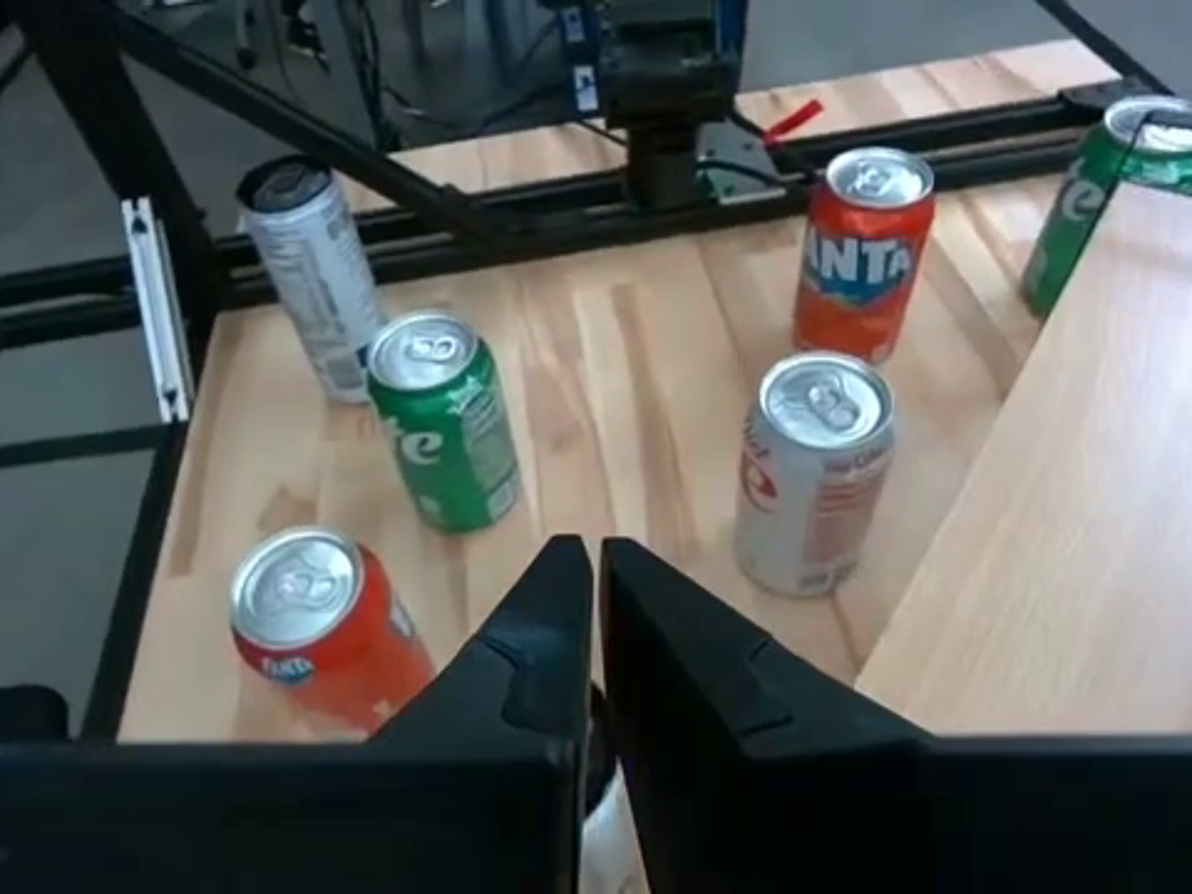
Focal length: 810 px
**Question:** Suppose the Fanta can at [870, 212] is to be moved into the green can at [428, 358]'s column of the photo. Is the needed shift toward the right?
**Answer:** no

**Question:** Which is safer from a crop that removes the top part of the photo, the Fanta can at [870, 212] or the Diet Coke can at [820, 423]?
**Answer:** the Diet Coke can

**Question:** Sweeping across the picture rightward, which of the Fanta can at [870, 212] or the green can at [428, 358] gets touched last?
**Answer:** the Fanta can

